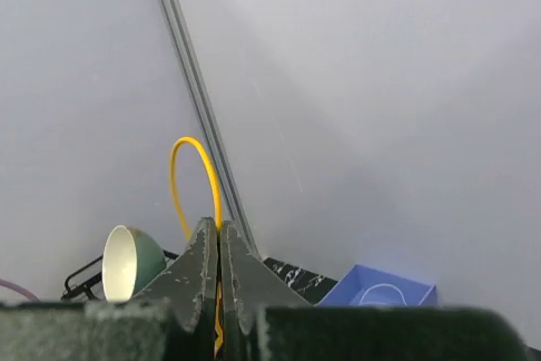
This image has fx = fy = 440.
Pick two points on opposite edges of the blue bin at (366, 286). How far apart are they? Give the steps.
Real size ≈ 18.2 cm
Opposite edges: (335, 285), (434, 285)
Apparent size = 434 - 335 = 99 px
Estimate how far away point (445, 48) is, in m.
0.584
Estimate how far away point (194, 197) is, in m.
1.051
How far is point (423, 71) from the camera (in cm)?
62.0
